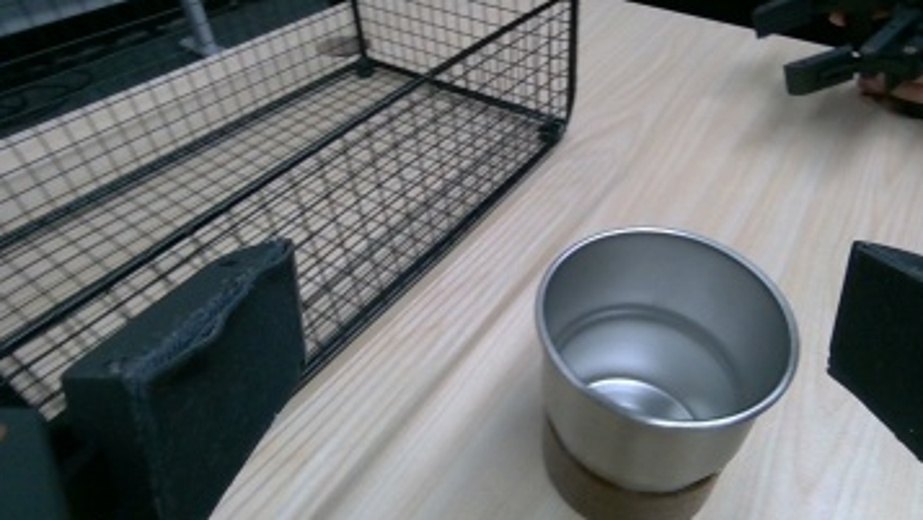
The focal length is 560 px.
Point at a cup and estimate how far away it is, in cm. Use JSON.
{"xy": [665, 368], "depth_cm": 23.6}
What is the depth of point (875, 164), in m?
0.377
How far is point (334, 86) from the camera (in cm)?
46.0
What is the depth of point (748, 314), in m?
0.193
